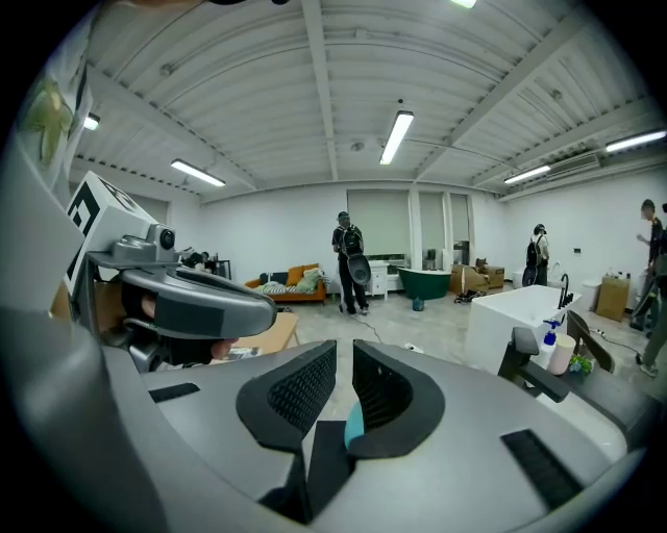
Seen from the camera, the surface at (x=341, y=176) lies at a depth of 10.0 ft.
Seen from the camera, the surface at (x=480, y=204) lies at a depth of 10.1 ft.
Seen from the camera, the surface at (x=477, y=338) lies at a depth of 3.6 ft.
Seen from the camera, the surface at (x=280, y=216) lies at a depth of 10.8 ft.
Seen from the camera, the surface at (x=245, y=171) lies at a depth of 8.4 ft.
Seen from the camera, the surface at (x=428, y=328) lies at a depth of 5.9 ft.
